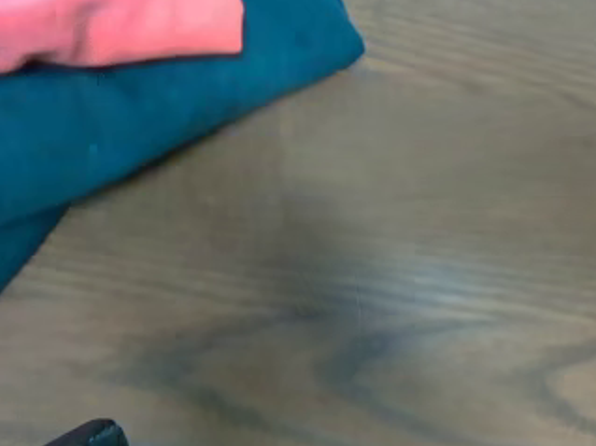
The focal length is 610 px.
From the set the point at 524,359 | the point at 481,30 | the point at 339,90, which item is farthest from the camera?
the point at 481,30

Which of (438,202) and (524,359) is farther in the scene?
(438,202)

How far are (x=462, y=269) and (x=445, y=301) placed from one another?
0.025m

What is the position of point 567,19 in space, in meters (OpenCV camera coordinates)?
(0.228, -0.175, 0.486)

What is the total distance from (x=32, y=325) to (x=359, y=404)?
6.72 inches

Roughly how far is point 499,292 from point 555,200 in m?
0.087

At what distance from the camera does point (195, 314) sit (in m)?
0.343

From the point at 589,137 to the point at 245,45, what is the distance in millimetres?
254

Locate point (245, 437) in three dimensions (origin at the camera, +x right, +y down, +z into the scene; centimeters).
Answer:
(-2.5, 10.7, 31.2)

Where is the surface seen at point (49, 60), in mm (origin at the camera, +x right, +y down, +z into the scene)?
(-115, -77, 317)

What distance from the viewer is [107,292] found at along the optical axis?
0.347 metres

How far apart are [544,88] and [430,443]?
0.285 m

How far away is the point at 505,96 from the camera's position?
1.434 ft

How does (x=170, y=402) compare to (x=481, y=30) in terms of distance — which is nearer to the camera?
(x=170, y=402)

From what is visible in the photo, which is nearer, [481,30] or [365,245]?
[365,245]

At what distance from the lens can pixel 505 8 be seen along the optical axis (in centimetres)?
48.6

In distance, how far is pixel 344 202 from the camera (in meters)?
0.383

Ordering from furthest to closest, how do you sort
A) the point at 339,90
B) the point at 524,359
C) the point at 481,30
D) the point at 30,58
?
the point at 481,30
the point at 339,90
the point at 524,359
the point at 30,58

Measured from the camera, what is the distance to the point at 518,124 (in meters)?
0.424

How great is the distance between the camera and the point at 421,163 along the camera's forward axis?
40.1cm

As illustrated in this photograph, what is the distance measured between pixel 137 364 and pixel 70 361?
1.24 inches

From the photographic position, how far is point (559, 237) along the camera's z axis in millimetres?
379

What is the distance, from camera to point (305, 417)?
31.7cm
